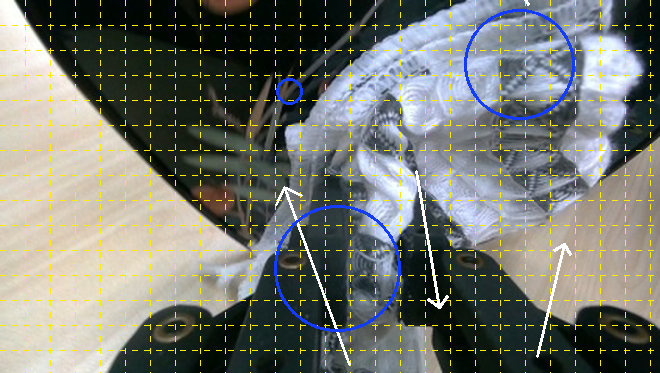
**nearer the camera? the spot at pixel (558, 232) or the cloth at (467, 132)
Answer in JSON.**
{"answer": "cloth at (467, 132)"}

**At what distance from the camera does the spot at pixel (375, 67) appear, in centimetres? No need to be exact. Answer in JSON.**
{"answer_cm": 8}

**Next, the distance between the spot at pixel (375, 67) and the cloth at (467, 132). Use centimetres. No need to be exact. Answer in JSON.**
{"answer_cm": 3}

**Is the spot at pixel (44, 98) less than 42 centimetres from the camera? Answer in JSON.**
{"answer": true}

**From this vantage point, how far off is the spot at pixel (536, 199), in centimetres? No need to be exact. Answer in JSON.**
{"answer_cm": 9}

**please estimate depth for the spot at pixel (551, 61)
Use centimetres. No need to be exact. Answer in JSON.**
{"answer_cm": 7}

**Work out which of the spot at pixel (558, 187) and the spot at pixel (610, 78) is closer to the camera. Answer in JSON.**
{"answer": "spot at pixel (610, 78)"}

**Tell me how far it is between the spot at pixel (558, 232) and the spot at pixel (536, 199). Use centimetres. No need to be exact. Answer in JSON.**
{"answer_cm": 12}

